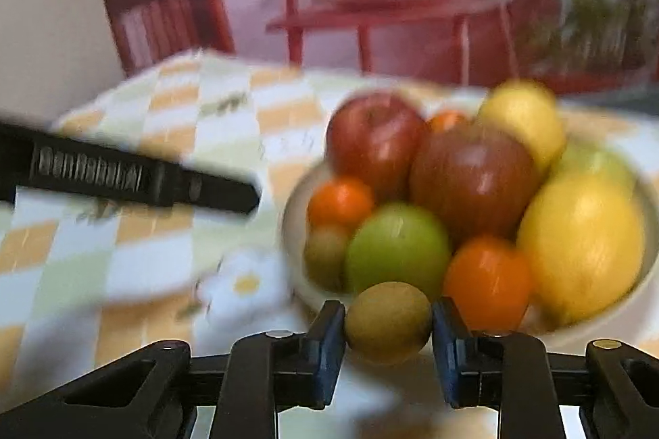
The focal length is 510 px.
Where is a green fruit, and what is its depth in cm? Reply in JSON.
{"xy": [402, 244], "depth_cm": 20.1}
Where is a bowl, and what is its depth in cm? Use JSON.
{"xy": [293, 238], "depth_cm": 24.8}
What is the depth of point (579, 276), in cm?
18.4
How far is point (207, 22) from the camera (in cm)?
79.4
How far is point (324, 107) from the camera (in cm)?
42.9
